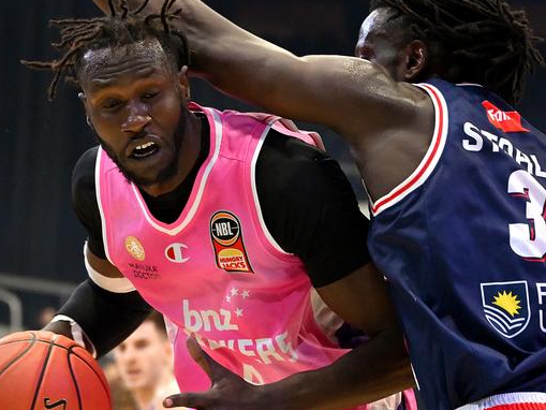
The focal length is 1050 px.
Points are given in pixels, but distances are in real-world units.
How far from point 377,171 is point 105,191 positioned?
0.81m

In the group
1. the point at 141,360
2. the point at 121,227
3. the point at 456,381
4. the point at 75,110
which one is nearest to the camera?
the point at 456,381

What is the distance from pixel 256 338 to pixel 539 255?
2.60 feet

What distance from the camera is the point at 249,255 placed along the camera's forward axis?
8.71 ft

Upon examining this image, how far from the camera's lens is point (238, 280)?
2.71 m

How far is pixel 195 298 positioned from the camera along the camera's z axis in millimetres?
2789

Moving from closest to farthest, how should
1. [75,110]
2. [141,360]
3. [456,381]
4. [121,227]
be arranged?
1. [456,381]
2. [121,227]
3. [141,360]
4. [75,110]

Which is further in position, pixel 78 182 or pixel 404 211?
pixel 78 182

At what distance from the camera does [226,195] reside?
2647mm

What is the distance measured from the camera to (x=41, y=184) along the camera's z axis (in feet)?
33.9

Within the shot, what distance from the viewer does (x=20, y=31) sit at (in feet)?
34.7

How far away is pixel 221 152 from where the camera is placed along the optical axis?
2.68 meters

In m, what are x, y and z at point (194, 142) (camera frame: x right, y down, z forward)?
(-0.20, -0.16, 2.69)

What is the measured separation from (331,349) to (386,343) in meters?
0.29

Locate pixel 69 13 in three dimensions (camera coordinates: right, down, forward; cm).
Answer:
(-201, -189, 1042)

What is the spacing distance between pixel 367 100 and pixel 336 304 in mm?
519

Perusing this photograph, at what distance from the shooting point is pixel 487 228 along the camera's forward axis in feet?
7.73

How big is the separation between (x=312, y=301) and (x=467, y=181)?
0.65 m

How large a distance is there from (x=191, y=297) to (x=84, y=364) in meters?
0.36

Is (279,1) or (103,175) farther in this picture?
(279,1)

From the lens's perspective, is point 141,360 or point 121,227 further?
point 141,360

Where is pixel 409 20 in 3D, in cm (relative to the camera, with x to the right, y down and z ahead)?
(36, -49, 283)

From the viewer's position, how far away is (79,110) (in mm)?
10286
